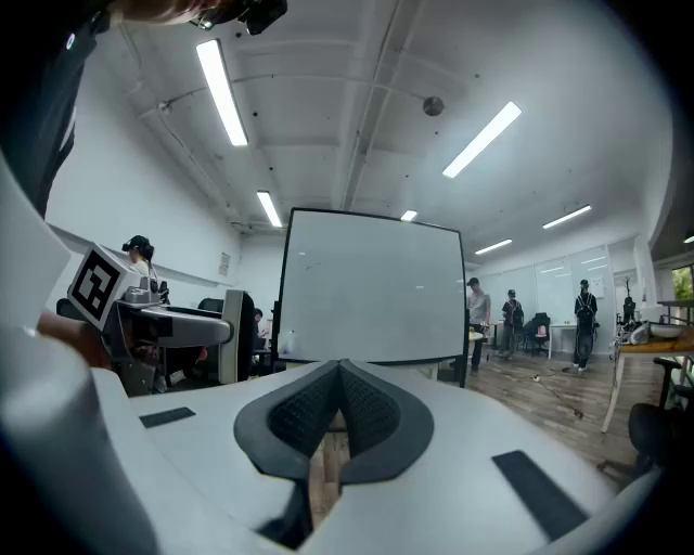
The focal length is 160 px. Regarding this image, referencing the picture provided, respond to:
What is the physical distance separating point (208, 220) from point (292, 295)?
350.4cm

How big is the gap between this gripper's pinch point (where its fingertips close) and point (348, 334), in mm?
813

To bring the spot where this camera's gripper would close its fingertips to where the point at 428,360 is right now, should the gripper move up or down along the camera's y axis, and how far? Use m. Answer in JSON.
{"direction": "down", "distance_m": 0.472}

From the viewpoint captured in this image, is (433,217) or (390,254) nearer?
(390,254)

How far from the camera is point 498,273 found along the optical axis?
4269mm

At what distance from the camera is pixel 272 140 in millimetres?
1988

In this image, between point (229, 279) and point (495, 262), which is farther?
point (495, 262)

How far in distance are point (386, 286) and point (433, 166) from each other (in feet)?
9.892

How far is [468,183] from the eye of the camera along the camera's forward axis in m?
2.707

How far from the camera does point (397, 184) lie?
314.1 cm

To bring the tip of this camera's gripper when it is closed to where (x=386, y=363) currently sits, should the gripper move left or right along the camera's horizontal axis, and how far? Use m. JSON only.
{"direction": "right", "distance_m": 0.240}

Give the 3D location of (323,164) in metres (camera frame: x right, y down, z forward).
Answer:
(-0.403, -2.020, 2.581)

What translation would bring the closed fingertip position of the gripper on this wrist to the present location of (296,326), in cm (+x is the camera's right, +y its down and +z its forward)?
(-26.2, 21.8, 74.1)

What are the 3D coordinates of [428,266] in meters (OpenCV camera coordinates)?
(0.540, -0.071, 1.002)

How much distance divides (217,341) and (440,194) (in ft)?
14.282

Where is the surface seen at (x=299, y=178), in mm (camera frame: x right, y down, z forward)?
(-917, -1953, 2892)

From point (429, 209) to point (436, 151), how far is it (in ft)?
5.994

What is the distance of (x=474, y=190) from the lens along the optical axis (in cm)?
283.7

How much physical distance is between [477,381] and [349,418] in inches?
136.96

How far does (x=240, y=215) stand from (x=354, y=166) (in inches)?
117.86

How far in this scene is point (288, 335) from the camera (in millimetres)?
831

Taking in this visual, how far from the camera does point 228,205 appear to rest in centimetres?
291.0

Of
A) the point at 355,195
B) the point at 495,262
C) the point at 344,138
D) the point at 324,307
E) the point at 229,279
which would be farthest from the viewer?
the point at 495,262

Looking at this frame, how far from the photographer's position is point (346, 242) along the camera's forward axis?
3.161ft

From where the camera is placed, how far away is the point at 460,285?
1.007 m

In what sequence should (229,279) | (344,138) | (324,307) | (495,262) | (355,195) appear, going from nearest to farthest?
(324,307) → (344,138) → (355,195) → (229,279) → (495,262)
